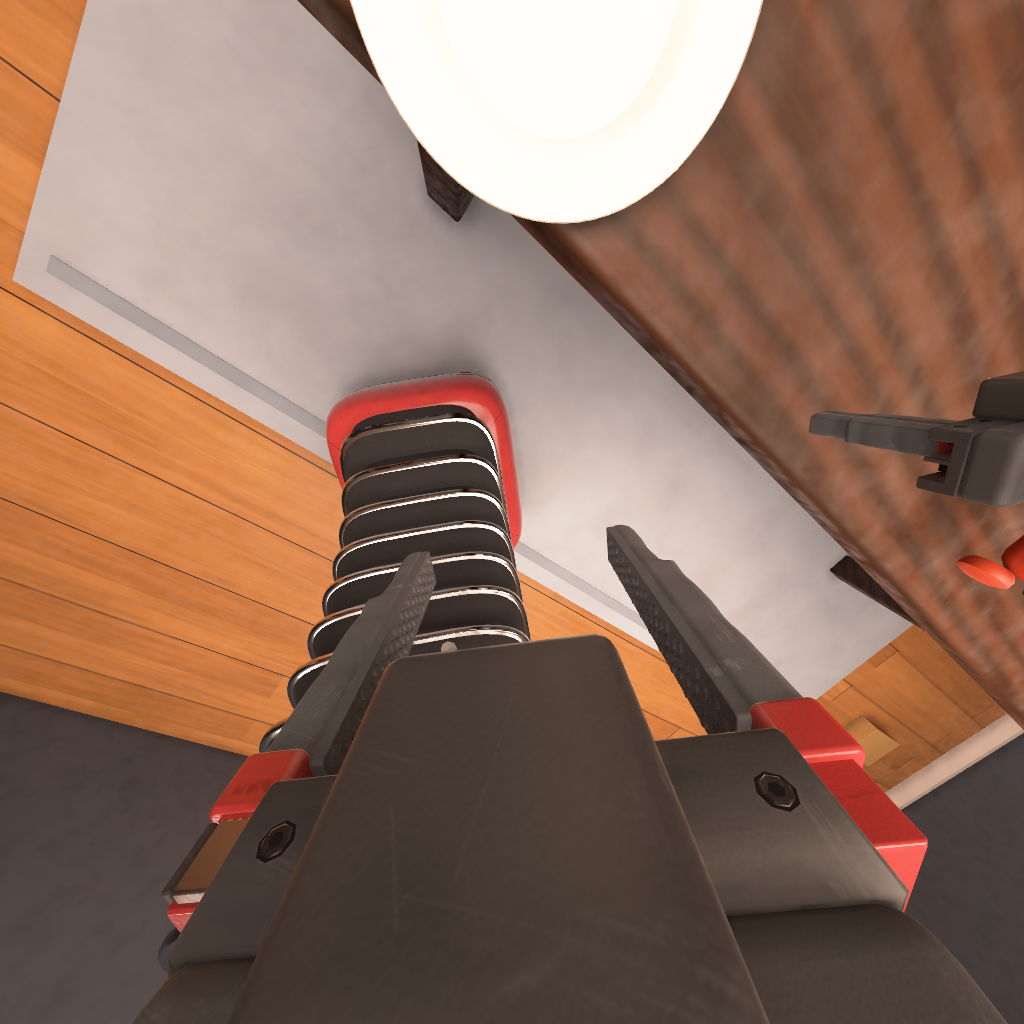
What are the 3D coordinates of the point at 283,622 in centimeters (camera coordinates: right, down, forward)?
(-82.2, 39.8, 129.8)

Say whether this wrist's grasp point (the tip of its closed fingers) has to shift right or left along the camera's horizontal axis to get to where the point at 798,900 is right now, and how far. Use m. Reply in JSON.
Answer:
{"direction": "right", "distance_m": 0.026}

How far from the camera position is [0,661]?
3.975 feet

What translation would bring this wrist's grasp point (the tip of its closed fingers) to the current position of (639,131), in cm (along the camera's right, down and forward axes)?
(8.6, -28.5, 8.4)

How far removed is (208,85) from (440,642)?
1189 mm

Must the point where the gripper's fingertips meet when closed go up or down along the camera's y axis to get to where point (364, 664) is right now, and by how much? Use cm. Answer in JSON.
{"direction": "down", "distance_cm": 2.1}

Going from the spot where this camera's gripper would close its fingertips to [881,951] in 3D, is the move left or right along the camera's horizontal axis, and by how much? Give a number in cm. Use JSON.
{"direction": "right", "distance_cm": 3.0}

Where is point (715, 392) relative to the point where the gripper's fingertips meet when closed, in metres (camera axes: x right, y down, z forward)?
(0.198, -0.138, 0.190)

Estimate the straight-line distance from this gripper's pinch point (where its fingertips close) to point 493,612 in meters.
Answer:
0.382

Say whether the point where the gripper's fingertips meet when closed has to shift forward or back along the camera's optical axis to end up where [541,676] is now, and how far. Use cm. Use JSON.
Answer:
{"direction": "back", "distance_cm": 12.5}

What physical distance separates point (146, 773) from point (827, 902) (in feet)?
6.856

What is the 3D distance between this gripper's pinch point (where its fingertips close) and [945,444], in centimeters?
28.2

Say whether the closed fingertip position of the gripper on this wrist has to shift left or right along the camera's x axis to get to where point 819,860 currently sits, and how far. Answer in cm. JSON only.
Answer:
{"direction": "right", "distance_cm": 3.1}

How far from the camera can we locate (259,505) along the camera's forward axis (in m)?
1.115

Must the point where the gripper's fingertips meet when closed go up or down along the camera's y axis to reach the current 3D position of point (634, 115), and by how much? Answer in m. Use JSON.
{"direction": "up", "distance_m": 0.297}

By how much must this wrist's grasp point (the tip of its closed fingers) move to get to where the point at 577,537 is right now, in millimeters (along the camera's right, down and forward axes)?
(231, 71, 1126)

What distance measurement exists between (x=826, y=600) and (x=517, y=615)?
1.759m

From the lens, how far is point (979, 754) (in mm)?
2293

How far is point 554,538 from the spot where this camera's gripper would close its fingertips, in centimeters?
112.7

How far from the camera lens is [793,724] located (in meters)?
0.063
